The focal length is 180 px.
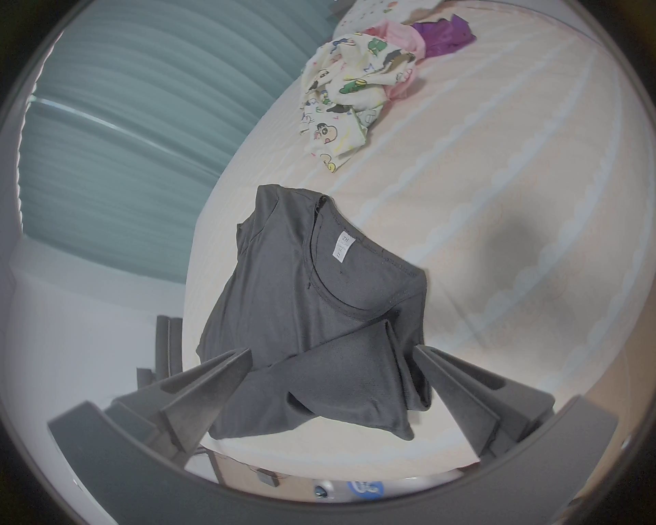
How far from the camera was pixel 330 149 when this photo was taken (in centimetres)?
23.6

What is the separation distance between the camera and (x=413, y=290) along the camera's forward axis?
5.51 inches

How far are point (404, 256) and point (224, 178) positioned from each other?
44.85 inches

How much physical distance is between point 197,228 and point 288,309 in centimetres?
123.4

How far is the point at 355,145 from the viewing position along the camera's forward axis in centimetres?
22.0

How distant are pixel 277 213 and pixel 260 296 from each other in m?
0.152

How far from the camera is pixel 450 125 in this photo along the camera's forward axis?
5.94 inches

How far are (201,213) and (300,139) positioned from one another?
120.7cm

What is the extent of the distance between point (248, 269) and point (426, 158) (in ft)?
1.121

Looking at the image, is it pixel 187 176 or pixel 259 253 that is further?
pixel 187 176

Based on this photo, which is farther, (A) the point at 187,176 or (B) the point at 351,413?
(A) the point at 187,176

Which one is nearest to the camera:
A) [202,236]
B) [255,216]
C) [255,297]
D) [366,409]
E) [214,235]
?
[366,409]

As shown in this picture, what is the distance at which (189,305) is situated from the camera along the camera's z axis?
2.280 feet

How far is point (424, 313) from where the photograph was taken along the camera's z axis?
0.135 meters

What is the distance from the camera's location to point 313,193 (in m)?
0.261

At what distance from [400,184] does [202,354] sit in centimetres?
63.7

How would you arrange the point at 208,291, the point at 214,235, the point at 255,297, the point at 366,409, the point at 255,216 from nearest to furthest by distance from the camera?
1. the point at 366,409
2. the point at 255,297
3. the point at 255,216
4. the point at 208,291
5. the point at 214,235

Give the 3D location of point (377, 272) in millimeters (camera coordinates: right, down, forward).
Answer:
(49, 10, 171)

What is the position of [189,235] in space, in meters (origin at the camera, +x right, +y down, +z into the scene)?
(-1.548, -0.300, 1.668)

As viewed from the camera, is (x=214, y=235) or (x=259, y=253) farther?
(x=214, y=235)

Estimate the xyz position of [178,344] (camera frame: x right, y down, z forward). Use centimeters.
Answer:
(-176.2, 95.9, 158.8)

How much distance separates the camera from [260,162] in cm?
51.0

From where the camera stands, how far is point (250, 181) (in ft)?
1.684
